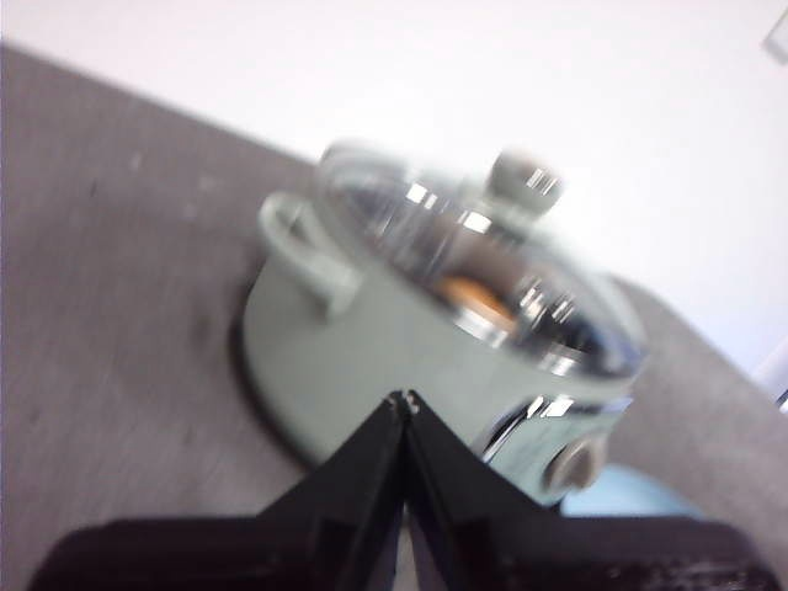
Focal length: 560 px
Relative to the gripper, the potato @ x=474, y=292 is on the right.
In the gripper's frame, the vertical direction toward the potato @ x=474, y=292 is down.
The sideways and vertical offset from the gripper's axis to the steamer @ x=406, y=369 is 0.002 m to the right and 0.056 m down.
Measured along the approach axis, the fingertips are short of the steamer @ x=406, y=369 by 0.124 m.
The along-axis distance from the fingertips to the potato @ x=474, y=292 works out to 0.257 m.
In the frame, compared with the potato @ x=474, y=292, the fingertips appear lower.
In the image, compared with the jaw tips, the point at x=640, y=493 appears lower.
